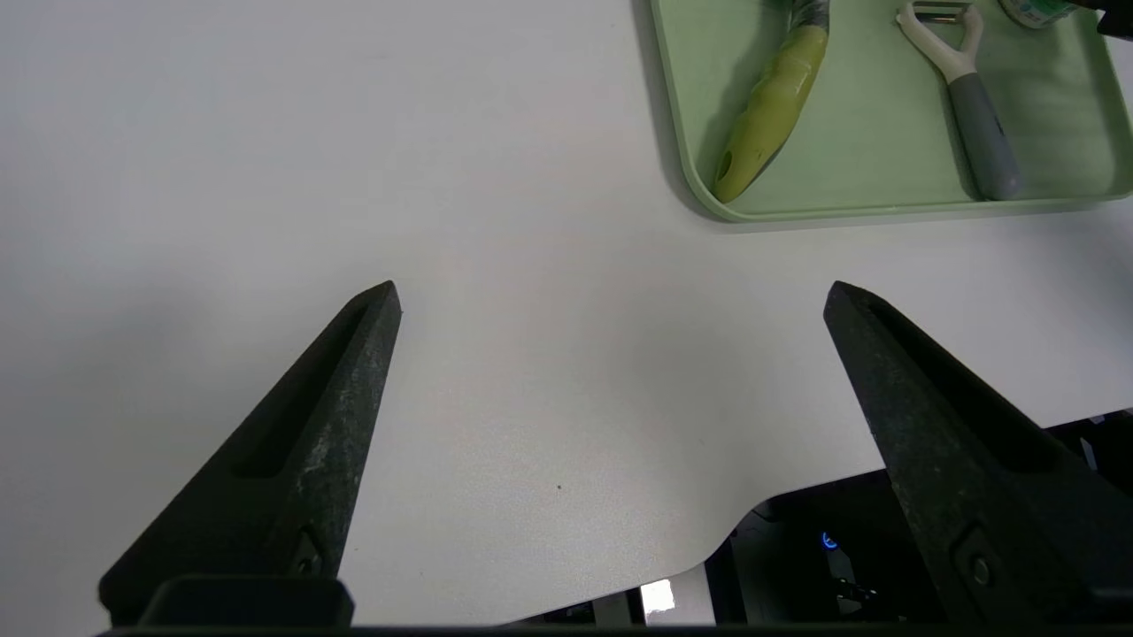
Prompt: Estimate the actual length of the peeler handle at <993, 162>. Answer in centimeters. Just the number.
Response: 8.6

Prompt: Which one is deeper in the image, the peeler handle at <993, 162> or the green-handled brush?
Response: peeler handle

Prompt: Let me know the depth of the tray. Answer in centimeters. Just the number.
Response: 34.9

